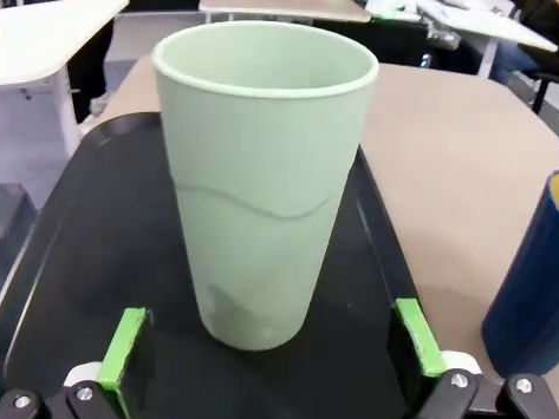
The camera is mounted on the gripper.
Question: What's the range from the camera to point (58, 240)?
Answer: 28.3cm

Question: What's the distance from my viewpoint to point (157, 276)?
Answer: 26.9cm

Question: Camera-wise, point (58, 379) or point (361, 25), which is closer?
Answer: point (58, 379)

